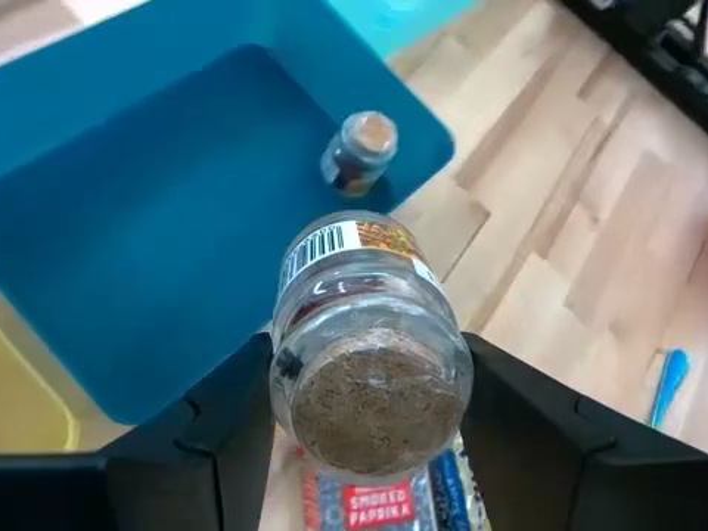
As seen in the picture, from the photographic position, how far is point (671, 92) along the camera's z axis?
520 millimetres

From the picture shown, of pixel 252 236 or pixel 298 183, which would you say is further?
pixel 298 183

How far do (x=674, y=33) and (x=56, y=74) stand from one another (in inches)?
22.99

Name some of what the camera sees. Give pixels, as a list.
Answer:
- clear spice jar (363, 317)

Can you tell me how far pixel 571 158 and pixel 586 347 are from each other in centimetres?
17.4

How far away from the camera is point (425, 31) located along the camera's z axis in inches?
15.88

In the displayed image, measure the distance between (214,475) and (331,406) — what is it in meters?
0.031

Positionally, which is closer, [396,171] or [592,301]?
[396,171]

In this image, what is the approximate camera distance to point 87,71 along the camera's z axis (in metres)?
0.274

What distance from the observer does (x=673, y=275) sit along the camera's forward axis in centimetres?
44.1

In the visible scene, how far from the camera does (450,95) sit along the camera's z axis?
16.47 inches

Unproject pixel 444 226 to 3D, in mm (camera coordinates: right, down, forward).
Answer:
(69, -30, 371)

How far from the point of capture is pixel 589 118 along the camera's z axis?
47.2 cm

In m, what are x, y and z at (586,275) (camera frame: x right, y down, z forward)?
(0.191, 0.008, 0.405)

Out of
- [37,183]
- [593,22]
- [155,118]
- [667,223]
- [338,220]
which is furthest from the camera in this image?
[593,22]

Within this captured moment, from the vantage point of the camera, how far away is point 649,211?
45.8 centimetres

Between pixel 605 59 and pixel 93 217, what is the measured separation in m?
0.514

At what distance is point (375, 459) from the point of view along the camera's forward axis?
0.089 m
